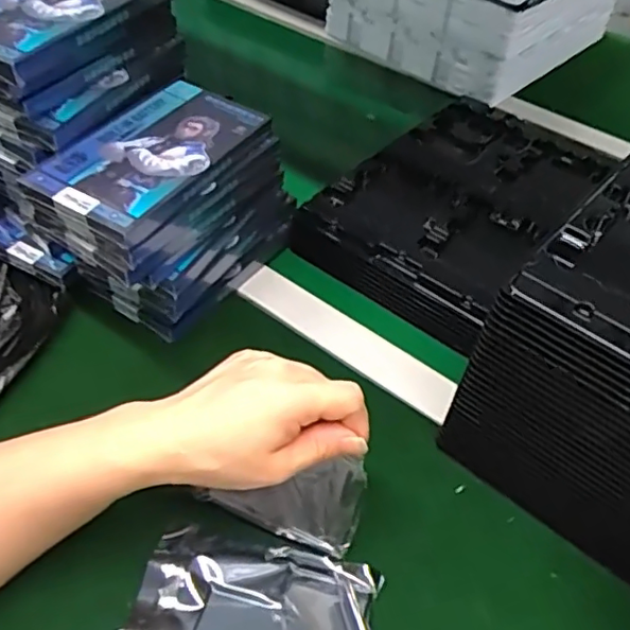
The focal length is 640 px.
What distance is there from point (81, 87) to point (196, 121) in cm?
8.6

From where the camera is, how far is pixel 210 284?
1.712 feet

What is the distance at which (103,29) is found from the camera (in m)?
0.460

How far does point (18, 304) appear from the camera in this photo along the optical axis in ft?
1.703

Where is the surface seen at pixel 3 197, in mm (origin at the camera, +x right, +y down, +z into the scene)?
(-262, -99, 540)

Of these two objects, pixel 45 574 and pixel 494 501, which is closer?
pixel 45 574

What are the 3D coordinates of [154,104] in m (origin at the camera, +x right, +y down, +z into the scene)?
(-0.124, -0.163, 0.495)

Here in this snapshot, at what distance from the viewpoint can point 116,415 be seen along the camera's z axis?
14.56 inches

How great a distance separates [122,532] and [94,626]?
5.4 centimetres

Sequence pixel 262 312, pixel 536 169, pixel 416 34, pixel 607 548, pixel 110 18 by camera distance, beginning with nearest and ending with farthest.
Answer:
pixel 607 548 → pixel 110 18 → pixel 262 312 → pixel 536 169 → pixel 416 34

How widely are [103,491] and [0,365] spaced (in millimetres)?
175

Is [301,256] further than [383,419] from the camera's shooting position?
Yes

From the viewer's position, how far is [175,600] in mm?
372

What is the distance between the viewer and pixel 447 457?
0.456 m

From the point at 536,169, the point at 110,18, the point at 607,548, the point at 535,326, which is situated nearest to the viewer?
the point at 535,326

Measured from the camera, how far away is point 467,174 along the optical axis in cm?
62.0

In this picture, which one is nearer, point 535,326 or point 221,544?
point 535,326

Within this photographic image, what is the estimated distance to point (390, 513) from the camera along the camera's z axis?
1.383 ft

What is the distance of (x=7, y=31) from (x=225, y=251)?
213 millimetres

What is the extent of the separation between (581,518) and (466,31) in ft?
1.935

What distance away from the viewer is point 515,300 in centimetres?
35.0

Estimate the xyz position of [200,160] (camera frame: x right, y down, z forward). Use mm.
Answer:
(-81, -110, 454)

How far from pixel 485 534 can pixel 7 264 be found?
42.7 centimetres
